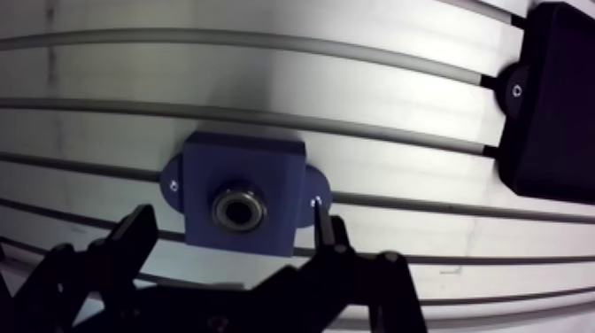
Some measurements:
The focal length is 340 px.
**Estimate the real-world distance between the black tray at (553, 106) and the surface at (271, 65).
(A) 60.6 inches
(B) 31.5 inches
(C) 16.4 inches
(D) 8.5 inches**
D

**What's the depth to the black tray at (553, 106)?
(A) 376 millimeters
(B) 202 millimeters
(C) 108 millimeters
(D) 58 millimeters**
B

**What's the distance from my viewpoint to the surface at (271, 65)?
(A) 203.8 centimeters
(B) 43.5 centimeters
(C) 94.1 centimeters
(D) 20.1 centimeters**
D

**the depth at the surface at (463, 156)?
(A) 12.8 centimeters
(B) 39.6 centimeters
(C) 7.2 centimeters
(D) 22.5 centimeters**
D

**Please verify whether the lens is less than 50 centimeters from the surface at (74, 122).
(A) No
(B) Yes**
B

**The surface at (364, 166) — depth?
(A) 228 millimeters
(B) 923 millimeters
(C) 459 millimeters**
A

